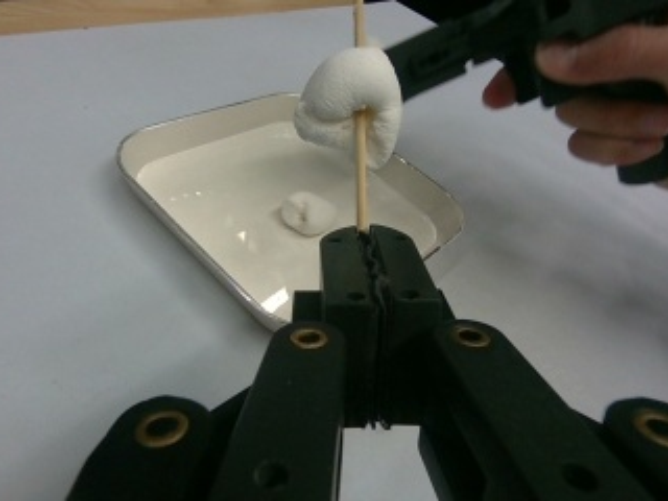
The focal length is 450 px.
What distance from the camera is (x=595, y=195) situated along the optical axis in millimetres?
371

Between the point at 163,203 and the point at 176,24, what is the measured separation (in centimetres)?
22.3

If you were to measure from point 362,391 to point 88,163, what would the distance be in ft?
0.71

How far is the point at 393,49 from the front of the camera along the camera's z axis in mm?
198

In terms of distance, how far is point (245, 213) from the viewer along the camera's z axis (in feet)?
0.79

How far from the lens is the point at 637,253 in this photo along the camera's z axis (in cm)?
32.8

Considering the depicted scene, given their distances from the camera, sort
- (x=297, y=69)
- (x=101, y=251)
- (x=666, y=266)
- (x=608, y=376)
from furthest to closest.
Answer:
1. (x=297, y=69)
2. (x=666, y=266)
3. (x=608, y=376)
4. (x=101, y=251)

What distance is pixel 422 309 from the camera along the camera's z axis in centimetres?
7.8

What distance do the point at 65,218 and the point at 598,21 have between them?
0.774ft

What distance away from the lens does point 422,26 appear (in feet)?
1.80

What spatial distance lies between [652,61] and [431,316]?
0.17 metres

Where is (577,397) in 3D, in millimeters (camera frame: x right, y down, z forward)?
(117, 71, 221)

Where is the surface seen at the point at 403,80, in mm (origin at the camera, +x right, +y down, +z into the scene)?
(31, -76, 203)

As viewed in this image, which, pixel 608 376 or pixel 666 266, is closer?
pixel 608 376

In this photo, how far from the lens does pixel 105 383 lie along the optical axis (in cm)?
16.2

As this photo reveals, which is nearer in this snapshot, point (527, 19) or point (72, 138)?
point (527, 19)

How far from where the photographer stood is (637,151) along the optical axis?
0.21 m

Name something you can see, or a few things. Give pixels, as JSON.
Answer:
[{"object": "skewer", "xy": [360, 157]}]
